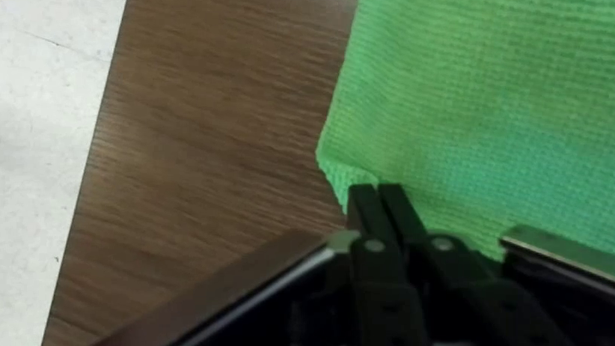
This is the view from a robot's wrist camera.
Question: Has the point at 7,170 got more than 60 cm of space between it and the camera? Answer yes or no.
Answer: yes

